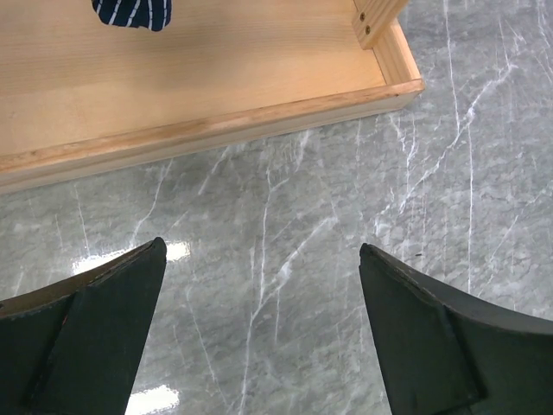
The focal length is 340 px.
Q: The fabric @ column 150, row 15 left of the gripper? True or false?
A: True
